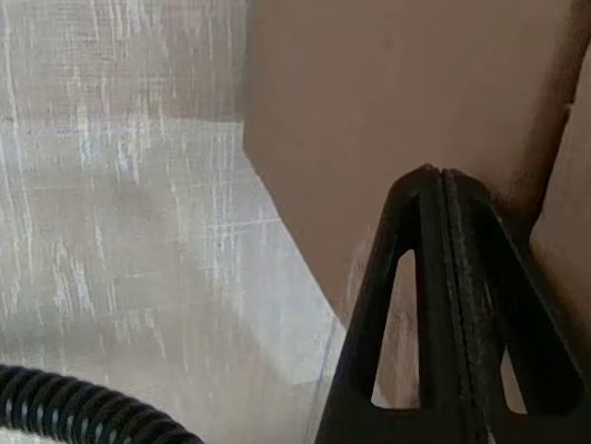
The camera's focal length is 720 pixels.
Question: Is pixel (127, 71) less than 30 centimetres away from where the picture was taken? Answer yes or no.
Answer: Yes.

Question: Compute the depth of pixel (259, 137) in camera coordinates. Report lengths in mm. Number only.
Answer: 246

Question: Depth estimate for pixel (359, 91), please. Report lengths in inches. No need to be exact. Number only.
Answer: 7

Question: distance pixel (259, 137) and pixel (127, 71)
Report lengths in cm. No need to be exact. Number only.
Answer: 5

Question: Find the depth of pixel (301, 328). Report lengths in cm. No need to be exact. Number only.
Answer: 36

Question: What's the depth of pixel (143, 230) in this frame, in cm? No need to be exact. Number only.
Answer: 28

